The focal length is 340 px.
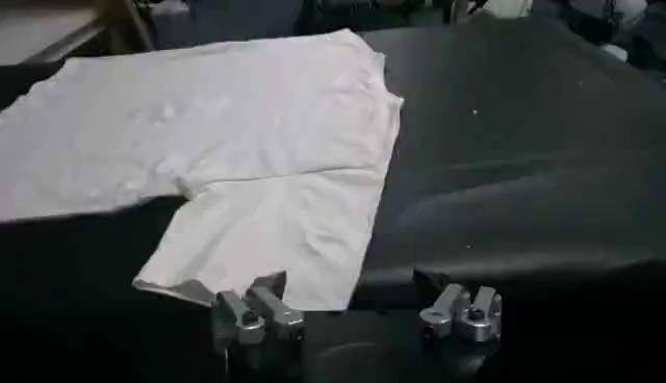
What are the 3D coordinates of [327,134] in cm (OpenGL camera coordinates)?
(-1.0, 7.5, -41.5)

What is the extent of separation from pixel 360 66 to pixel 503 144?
0.27 m

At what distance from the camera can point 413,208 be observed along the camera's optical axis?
32.3 cm

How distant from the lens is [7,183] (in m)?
0.40

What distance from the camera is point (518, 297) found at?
253mm

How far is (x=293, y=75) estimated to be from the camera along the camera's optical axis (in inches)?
21.56

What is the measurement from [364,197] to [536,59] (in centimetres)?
43.1

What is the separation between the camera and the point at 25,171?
41.9 cm

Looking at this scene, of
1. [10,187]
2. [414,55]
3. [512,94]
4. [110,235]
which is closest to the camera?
[110,235]

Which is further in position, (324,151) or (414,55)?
(414,55)

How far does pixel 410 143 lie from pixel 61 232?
15.11 inches

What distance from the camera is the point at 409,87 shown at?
0.51 meters

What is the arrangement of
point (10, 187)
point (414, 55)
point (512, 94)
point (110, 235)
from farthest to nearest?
point (414, 55), point (512, 94), point (10, 187), point (110, 235)

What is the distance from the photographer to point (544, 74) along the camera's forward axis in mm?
509

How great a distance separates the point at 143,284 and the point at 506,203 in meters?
0.33

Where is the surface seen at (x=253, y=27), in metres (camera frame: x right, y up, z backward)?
(-0.854, 1.755, -3.511)

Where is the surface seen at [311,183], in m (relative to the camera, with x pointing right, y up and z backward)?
(-0.024, 0.013, -0.349)

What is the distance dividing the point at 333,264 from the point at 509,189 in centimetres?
19.3

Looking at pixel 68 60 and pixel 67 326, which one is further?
pixel 68 60

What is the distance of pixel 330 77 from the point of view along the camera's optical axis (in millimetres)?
532

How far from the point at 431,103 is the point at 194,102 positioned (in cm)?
35.1

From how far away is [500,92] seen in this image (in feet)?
1.57
